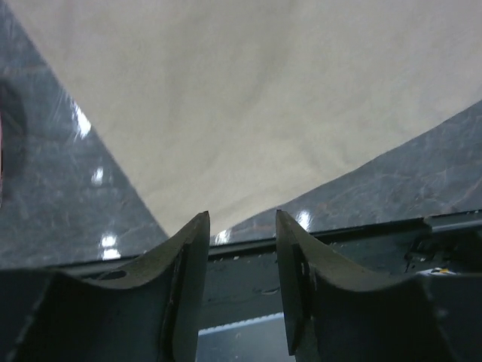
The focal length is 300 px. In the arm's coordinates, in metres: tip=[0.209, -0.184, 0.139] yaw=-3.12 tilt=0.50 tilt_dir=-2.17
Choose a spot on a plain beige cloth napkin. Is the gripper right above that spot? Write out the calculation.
Plain beige cloth napkin: pixel (230, 105)
Spot straight below the gripper: (198, 138)
Error right in the picture: about 0.030 m
Error up in the picture: about 0.025 m
Picture right, in the arm's axes = (cos(yaw), sin(yaw)) = (cos(-3.12), sin(-3.12)) = (-1.000, -0.022)
Picture up, in the arm's axes = (-sin(yaw), cos(yaw)) = (0.022, -1.000)
Move = error right * picture right + error up * picture up = 0.030 * (-1.000, -0.022) + 0.025 * (0.022, -1.000) = (-0.029, -0.026) m
Target = tip + move = (0.209, -0.184) + (-0.029, -0.026) = (0.180, -0.210) m
Length of the move = sqrt((-0.029)^2 + (-0.026)^2) = 0.039 m
Lined up (within 0.02 m)? 0.039 >= 0.02, so no
